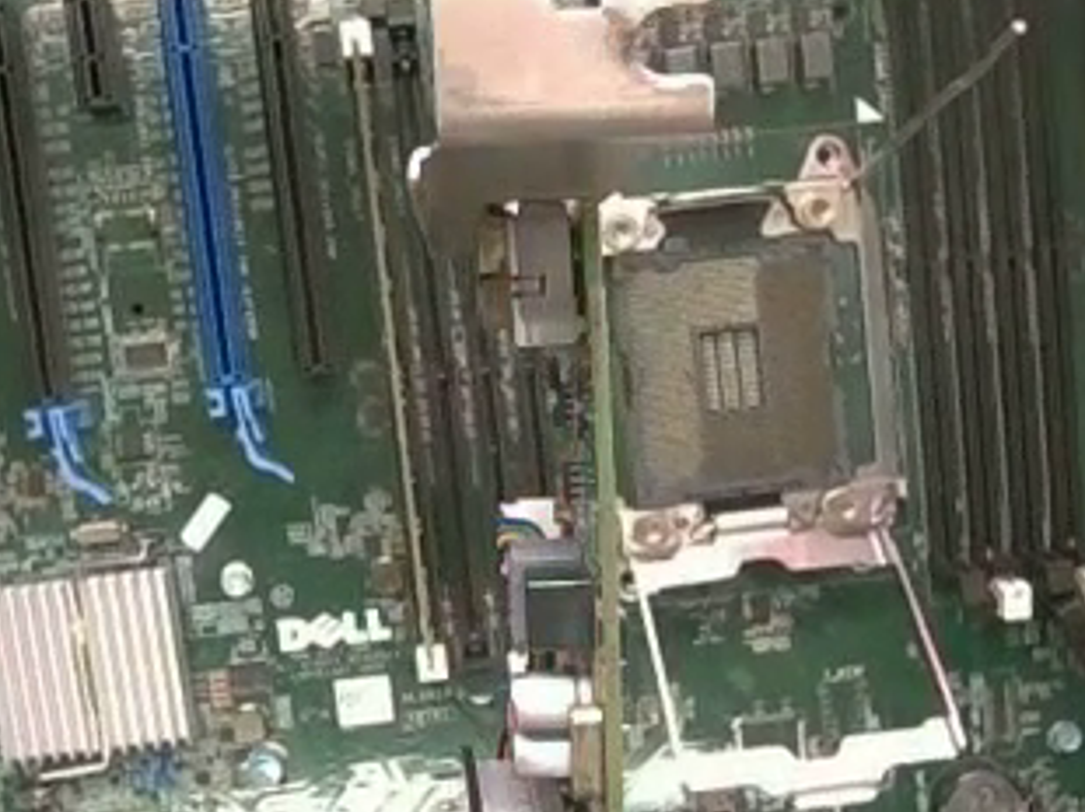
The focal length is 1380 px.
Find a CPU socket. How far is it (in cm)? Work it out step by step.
Location: (747, 295)
Endpoints: (737, 190), (768, 560)
Span in pixels = sqrt((768 - 737)**2 + (560 - 190)**2) = 371 px
True span ~ 8.6 cm
Depth = focal length * true span / span in pixels = 1380 * 8.6 / 371 = 32.0 cm
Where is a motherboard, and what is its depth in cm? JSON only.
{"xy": [257, 491], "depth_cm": 32.3}
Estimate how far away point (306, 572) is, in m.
0.326
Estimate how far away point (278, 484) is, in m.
0.323
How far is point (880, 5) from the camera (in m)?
0.317
